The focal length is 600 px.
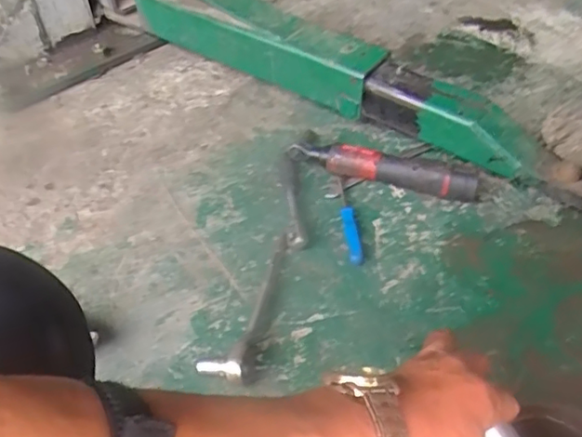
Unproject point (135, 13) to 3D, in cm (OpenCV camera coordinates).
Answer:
(-31.2, -41.1, 120.0)

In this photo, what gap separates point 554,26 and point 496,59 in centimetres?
16.6

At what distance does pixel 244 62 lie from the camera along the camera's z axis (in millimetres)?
1092

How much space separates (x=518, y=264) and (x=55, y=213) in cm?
67.7

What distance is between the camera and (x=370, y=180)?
0.915 metres

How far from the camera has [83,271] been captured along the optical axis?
85.0 centimetres

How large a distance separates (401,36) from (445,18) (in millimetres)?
121

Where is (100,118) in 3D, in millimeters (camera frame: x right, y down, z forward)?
(-341, -179, 1074)

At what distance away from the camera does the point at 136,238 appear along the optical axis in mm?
879

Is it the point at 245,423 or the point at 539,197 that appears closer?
the point at 245,423

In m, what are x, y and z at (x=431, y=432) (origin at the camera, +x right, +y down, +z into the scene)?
(0.075, 0.114, 0.319)

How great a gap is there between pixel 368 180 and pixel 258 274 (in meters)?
0.231

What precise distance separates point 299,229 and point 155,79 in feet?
1.585

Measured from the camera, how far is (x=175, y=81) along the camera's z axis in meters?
1.130

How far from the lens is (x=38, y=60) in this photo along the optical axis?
3.677 ft

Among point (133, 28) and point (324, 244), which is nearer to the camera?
point (324, 244)

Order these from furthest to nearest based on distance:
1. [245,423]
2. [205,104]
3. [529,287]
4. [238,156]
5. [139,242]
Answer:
[205,104], [238,156], [139,242], [529,287], [245,423]

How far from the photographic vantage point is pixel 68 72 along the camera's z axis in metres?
1.150

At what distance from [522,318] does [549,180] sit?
0.702 feet

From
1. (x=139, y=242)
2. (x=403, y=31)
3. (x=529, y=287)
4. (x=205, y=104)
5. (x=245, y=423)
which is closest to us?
(x=245, y=423)

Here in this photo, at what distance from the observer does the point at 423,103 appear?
2.899 ft

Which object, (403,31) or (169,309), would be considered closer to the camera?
(169,309)

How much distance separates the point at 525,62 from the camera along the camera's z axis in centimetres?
111.3
